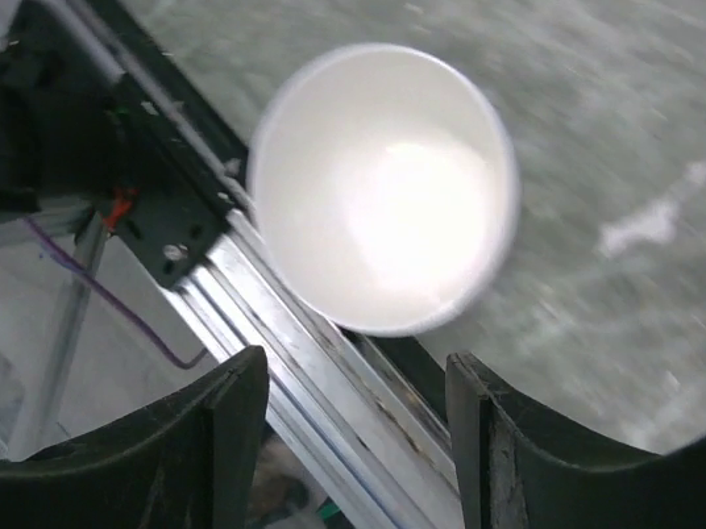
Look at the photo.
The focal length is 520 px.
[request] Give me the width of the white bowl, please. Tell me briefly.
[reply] 11.8 centimeters or so.
